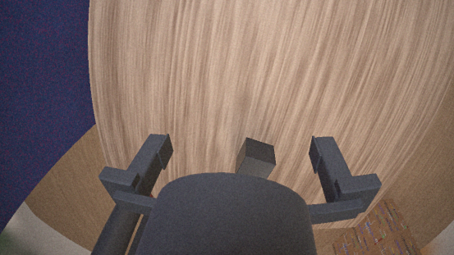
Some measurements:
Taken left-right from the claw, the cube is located 0.013 m to the right.
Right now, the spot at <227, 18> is 0.155 m from the gripper tips.
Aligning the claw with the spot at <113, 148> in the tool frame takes 0.248 m to the left and 0.134 m down.
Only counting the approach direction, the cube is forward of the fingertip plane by 0.088 m.
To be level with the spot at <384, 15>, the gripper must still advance 0.138 m.
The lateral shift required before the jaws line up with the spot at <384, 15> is 0.182 m to the right.
